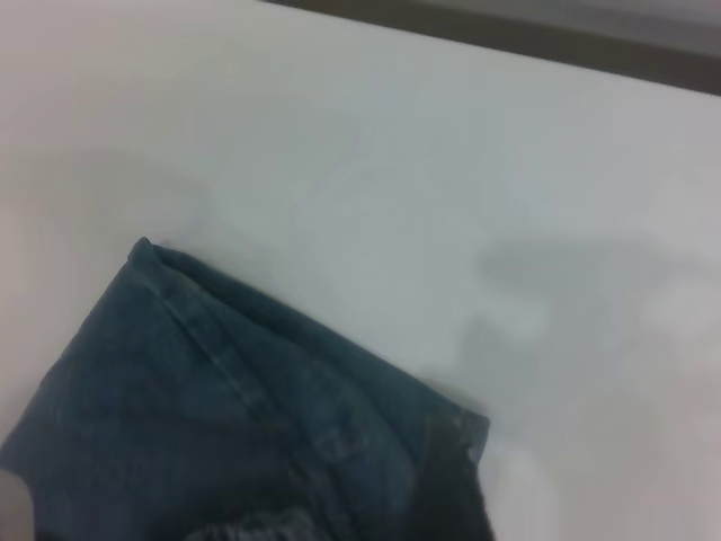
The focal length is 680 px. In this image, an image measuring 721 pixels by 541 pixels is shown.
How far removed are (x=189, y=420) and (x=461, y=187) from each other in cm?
20.1

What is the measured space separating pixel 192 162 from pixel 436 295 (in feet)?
0.547

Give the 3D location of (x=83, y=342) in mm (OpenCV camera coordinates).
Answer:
(-153, 37, 391)

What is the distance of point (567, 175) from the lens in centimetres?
39.6

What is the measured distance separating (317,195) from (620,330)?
188 mm

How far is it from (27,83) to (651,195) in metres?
0.380

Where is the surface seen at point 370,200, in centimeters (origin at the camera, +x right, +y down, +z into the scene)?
(0.9, -4.5, 40.3)

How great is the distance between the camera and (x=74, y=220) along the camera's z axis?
41.5 centimetres

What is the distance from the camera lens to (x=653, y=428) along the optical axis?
37.9 cm

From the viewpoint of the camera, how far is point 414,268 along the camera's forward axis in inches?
15.59

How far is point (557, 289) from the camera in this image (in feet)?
1.275

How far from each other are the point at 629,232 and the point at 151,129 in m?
0.287

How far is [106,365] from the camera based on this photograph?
0.380 m

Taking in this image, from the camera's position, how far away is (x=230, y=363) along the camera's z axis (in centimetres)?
37.4

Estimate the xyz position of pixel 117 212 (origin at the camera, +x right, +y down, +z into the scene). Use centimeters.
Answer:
(-14.2, -3.9, 41.3)

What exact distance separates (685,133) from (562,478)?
8.14 inches

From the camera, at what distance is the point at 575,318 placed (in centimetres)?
38.7

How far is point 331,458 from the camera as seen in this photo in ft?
1.163
